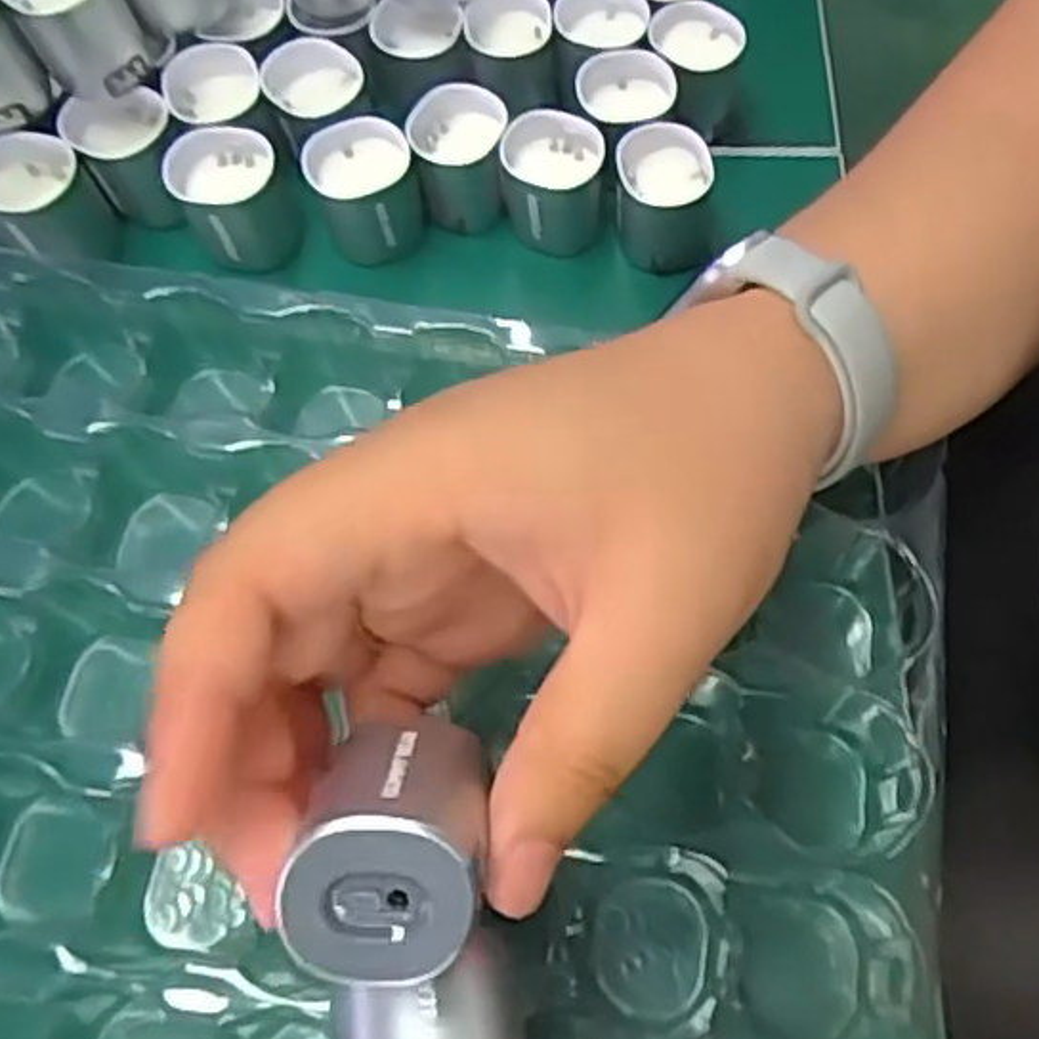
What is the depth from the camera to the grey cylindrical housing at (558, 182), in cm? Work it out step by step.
Edge pixels: (551, 109), (552, 256)
Physical size across the line of sight ≈ 4.6 cm
Size in pixels = √((552 - 551)² + (256 - 109)²) = 147 px
Focal length ≈ 1100 px
Depth = focal length × physical size / size in pixels = 1100 × 4.6 / 147 = 34.4 cm
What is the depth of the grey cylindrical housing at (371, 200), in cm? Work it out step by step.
Edge pixels: (340, 121), (397, 260)
Physical size across the line of sight ≈ 4.5 cm
Size in pixels = √((397 - 340)² + (260 - 121)²) = 150 px
Depth = focal length × physical size / size in pixels = 1100 × 4.5 / 150 = 33.0 cm
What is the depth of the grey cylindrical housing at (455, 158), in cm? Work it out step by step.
Edge pixels: (455, 82), (456, 233)
Physical size across the line of sight ≈ 4.7 cm
Size in pixels = √((456 - 455)² + (233 - 82)²) = 151 px
Depth = focal length × physical size / size in pixels = 1100 × 4.7 / 151 = 34.2 cm
